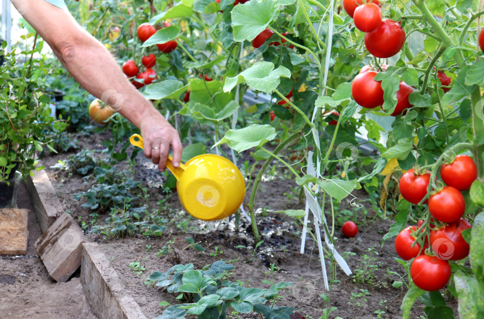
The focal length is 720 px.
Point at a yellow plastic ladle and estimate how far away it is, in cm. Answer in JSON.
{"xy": [206, 185], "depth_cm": 153.9}
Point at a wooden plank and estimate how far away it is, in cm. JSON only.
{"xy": [61, 248], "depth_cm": 176.7}
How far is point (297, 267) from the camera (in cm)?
167.9
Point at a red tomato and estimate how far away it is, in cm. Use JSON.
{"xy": [385, 39], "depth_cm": 112.2}
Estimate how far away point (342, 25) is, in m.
1.43
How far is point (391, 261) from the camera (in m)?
1.71
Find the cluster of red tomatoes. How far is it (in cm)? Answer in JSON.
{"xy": [443, 214], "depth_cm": 100.8}
